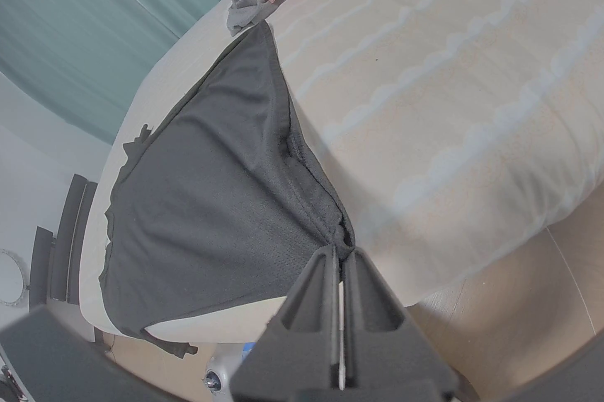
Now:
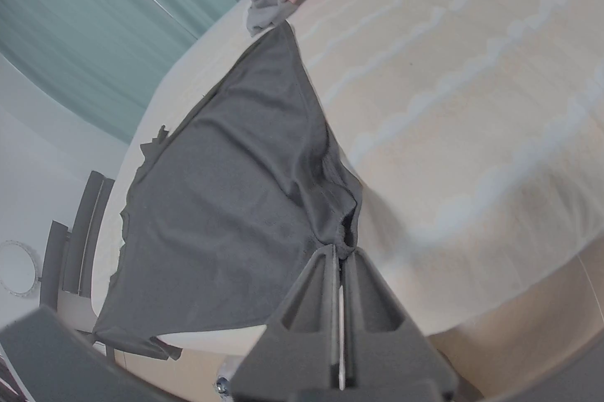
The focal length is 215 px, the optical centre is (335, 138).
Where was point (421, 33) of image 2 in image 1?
[388, 31]
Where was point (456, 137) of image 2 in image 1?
[413, 124]
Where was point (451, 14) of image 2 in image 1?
[416, 13]
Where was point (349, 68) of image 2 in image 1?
[321, 65]
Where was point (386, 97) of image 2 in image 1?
[352, 91]
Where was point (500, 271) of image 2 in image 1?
[455, 245]
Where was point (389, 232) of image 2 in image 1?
[352, 211]
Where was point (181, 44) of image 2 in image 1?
[165, 45]
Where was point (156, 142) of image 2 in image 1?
[138, 141]
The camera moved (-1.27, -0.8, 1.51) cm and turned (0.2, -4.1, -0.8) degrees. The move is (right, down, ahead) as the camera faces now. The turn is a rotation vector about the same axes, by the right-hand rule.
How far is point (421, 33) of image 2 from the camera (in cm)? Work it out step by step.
In image 1: (388, 31)
Lens distortion: too large to triangulate
Estimated depth: about 19.1 cm
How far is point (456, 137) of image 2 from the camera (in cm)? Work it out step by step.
In image 1: (413, 124)
Lens distortion: too large to triangulate
Estimated depth: about 13.0 cm
